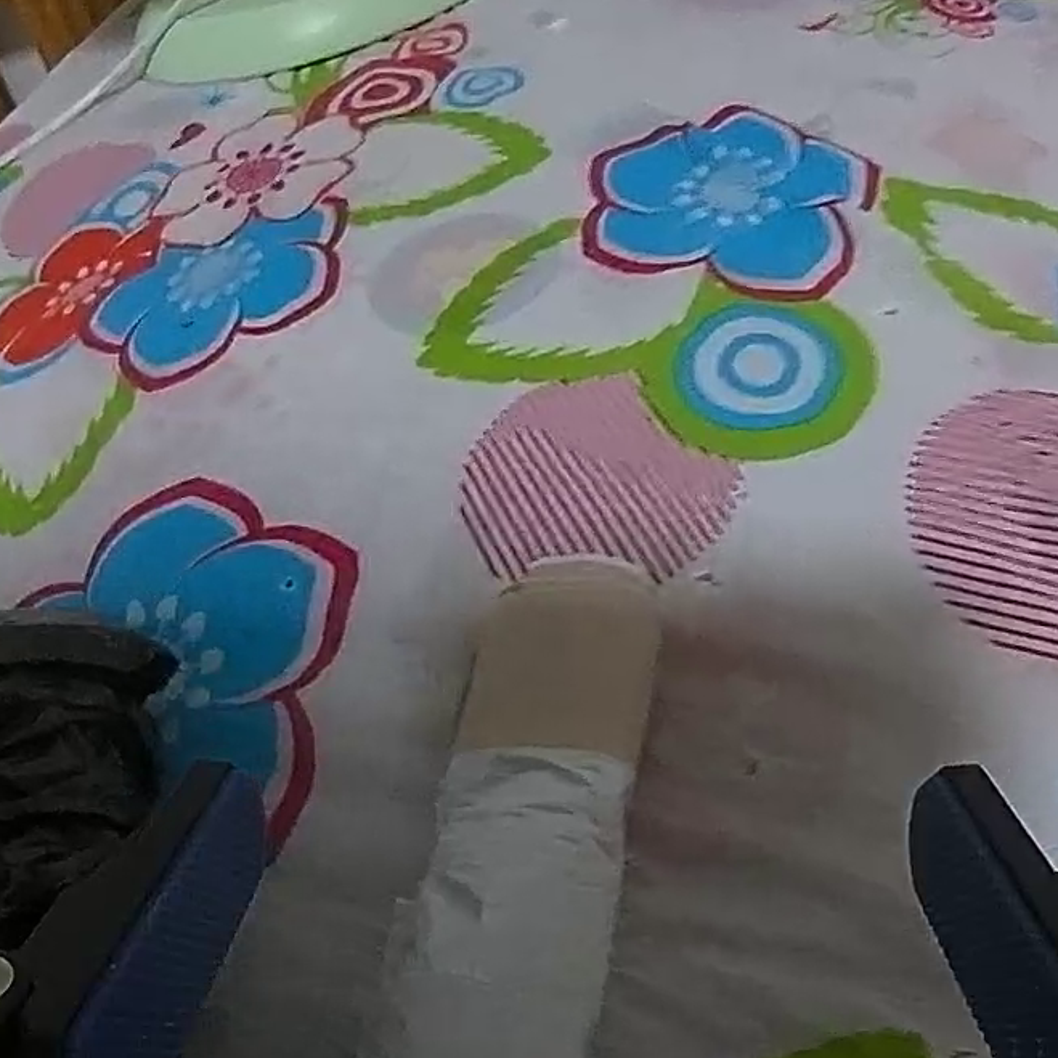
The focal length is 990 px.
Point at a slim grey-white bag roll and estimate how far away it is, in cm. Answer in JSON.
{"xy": [498, 956], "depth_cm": 12.6}
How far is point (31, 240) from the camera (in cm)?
28.9
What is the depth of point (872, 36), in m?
0.30
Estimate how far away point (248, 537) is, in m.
0.20
